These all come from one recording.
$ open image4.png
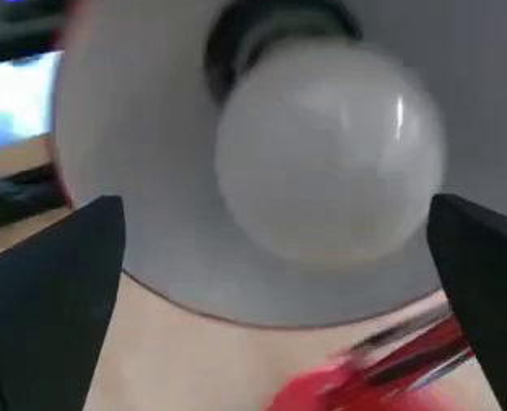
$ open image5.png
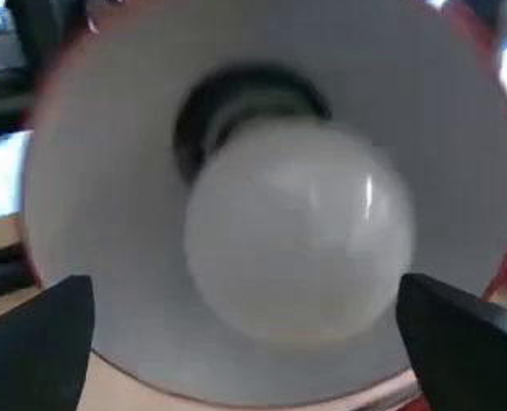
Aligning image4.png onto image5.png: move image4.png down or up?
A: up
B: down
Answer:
B
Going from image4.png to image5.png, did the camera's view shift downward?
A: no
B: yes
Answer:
A
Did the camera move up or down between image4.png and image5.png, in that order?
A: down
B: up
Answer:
B
